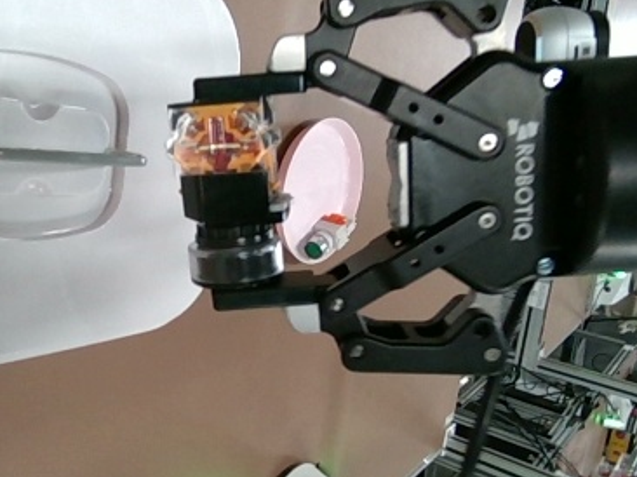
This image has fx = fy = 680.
Which one is farther, camera-wise: point x=230, y=411 or point x=326, y=476?
Point x=326, y=476.
Please tell me the depth of point x=489, y=126 as seen from the camera. In inches, please.
8.5 inches.
Hey, which is nearer the camera, point x=576, y=100 or point x=87, y=284?
Point x=576, y=100.
What's the camera depth reading for point x=258, y=23? In inches, please.
28.2 inches.
